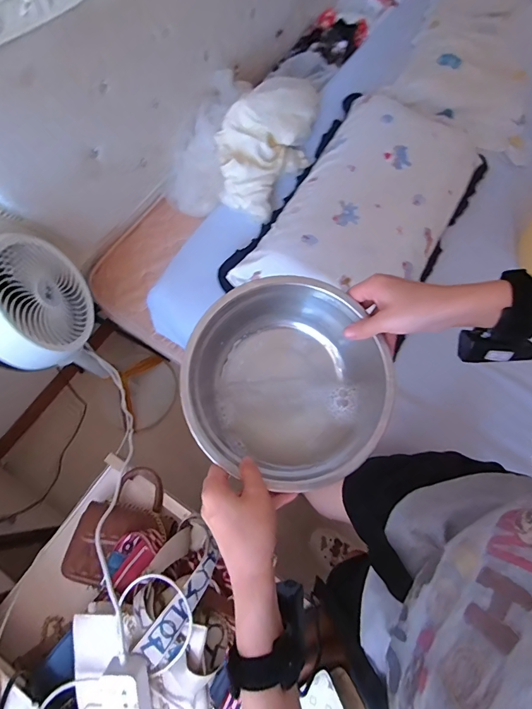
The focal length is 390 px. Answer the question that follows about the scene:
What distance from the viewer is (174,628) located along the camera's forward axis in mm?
545

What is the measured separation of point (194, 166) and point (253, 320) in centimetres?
77.3

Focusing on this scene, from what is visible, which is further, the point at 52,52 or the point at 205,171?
the point at 205,171

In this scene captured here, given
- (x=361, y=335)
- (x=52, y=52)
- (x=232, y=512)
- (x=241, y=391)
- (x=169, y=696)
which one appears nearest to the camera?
(x=232, y=512)

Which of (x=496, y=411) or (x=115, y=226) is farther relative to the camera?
(x=115, y=226)

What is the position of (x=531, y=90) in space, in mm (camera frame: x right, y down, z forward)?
(779, -777, 1157)

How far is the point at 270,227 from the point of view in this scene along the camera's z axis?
950 mm

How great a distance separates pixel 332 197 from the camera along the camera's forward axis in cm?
93.7

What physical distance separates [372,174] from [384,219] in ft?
0.460

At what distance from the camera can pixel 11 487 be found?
4.016ft

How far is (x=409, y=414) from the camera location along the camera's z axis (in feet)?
2.899

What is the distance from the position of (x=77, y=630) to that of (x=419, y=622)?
0.520 meters

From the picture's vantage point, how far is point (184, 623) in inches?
21.86

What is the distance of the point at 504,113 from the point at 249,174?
31.90 inches

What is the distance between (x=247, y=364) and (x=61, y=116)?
689mm

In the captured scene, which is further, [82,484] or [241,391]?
[82,484]

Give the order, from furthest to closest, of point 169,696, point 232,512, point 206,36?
point 206,36
point 169,696
point 232,512

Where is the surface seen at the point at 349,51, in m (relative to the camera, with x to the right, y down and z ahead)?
(0.289, -1.047, 1.361)

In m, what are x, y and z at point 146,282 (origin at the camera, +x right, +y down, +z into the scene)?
(-0.333, -0.201, 1.101)

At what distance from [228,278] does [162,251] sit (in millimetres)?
293

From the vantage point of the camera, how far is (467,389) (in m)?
0.899

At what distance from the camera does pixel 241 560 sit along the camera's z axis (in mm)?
326

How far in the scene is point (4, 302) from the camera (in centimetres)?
64.4
